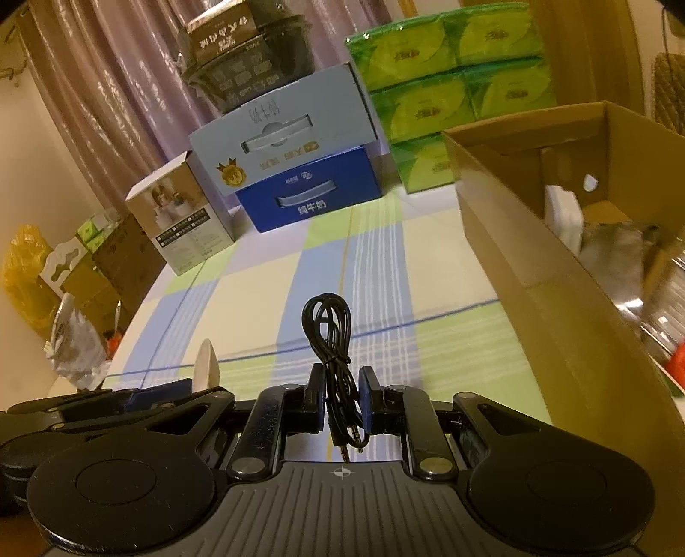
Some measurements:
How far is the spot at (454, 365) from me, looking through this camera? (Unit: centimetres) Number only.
23.9
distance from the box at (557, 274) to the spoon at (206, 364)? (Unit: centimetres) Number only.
20.5
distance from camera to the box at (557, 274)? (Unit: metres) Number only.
0.119
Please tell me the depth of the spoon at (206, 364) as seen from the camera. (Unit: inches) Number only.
7.6
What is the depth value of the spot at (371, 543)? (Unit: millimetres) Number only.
38
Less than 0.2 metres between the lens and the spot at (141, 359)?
no
